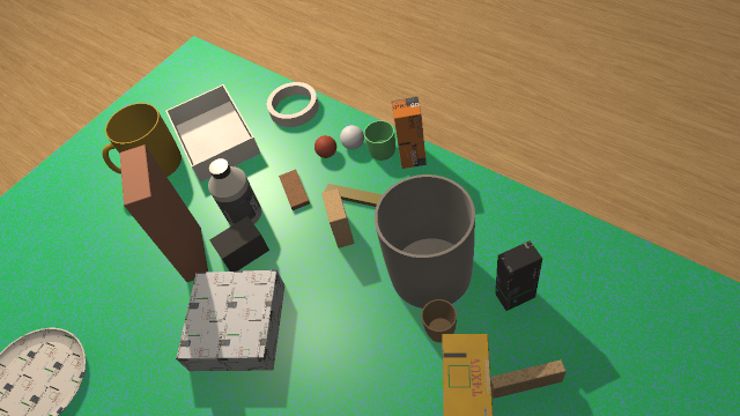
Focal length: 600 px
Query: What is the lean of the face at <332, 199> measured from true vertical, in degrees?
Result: 90°
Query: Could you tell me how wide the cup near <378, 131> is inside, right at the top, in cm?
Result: 5 cm
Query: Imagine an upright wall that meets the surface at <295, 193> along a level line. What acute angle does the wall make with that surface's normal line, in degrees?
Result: 0°
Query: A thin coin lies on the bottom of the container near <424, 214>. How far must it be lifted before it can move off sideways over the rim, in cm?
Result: 15 cm
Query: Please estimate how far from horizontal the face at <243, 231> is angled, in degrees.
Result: 0°
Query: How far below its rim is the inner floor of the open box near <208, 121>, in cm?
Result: 4 cm
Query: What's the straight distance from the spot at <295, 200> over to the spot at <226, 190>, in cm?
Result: 13 cm
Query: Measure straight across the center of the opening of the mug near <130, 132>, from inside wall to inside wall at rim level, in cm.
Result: 9 cm
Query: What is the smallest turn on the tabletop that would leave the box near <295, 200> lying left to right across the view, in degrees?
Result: 69°
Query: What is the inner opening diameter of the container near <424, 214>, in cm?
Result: 12 cm
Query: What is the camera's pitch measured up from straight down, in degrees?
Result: 36°
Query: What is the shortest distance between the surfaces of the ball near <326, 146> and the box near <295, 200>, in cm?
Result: 5 cm
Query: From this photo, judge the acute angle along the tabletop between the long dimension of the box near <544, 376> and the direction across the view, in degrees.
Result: 11°
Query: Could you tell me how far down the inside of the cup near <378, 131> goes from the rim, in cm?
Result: 5 cm
